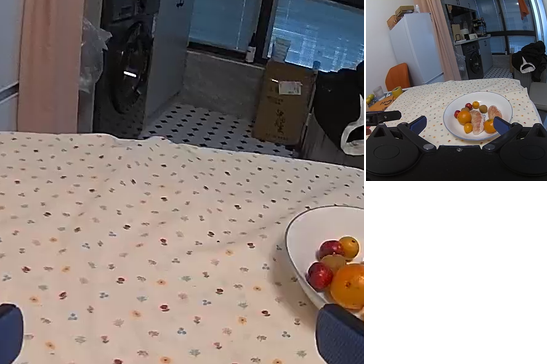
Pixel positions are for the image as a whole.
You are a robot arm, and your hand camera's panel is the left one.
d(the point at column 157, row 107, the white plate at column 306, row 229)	2225 mm
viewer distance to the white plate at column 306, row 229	456 mm
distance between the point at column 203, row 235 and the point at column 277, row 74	2274 mm
